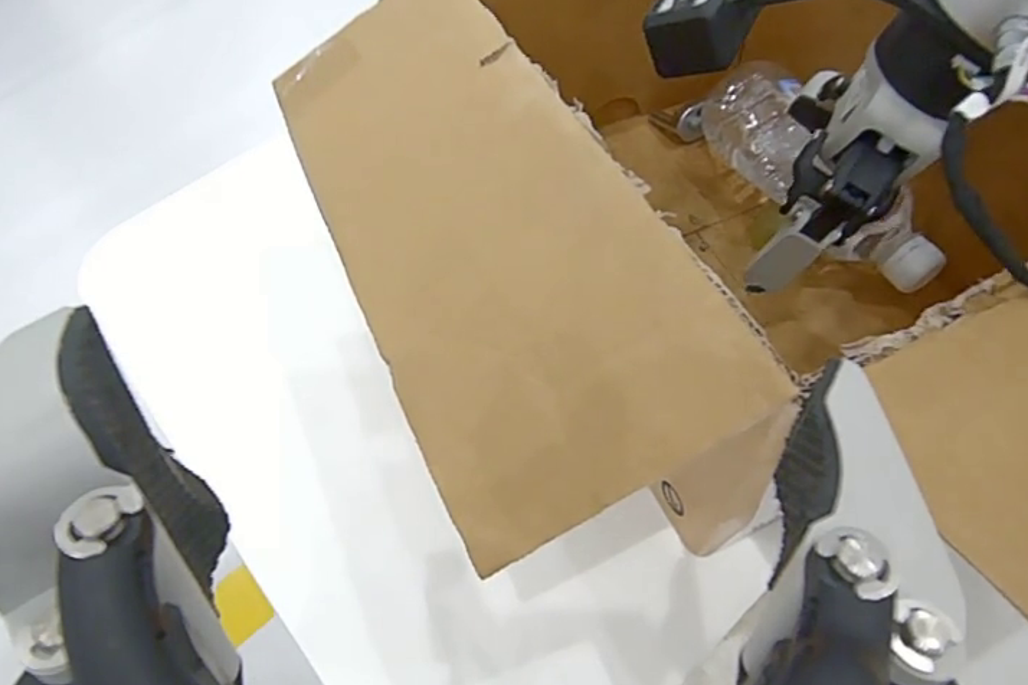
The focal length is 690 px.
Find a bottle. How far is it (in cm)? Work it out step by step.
Location: (750, 130)
Endpoints: (732, 169), (797, 81)
Span in the image = sqrt((797 - 732)**2 + (169 - 81)**2) = 109 px
Actual span ~ 7.1 cm
Distance = focal length * actual span / span in the image = 690 * 7.1 / 109 = 44.9 cm
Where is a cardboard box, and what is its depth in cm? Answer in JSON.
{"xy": [488, 78], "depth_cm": 30.9}
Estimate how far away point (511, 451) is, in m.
0.23
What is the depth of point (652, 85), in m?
0.49
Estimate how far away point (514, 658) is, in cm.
31.2
